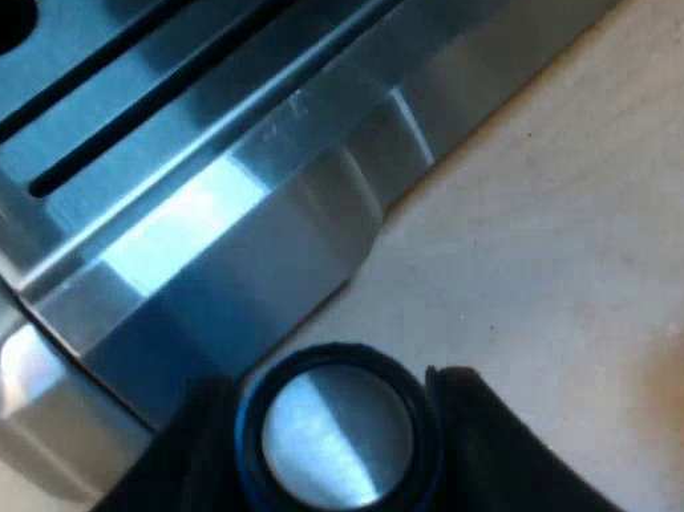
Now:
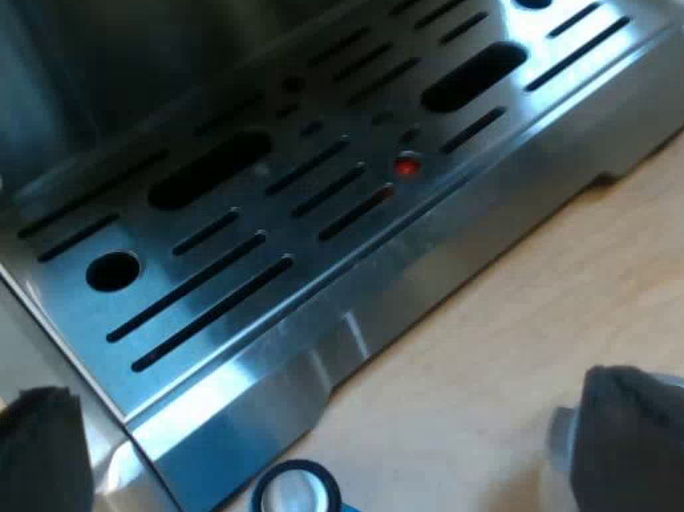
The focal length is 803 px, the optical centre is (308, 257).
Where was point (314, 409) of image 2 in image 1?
[358, 242]
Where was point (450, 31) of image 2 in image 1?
out of view
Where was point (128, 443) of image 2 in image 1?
[28, 328]
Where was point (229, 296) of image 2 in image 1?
[198, 54]
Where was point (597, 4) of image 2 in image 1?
out of view
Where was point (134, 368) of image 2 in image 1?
[35, 190]
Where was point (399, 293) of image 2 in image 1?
[499, 34]
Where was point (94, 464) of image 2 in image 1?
out of view
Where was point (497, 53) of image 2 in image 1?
out of view
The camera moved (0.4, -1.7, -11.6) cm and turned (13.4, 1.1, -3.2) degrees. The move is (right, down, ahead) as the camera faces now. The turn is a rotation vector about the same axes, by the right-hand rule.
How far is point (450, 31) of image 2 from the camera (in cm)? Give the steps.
Same point in image 1: out of view, so can't triangulate
Depth by eye ≈ 35.4 cm
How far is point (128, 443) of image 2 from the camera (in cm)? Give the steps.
Same point in image 1: (28, 328)
Lens distortion: small
Without the rotation = (28, 328) rotated by (-13.4, -1.1, 3.2) degrees = (-13, 509)
Shift in x = -13 - 128 = -141 px
Pixels from centre = -13 - 308 = -321 px
Depth = (focal length · move right - pixels from centre · move ahead) / shift = (803 · 0.4 - (-321) · (-11.6)) / (-141) = (321.2 - 3723.6) / (-141) = -3402.4 / (-141) = 24.1 cm
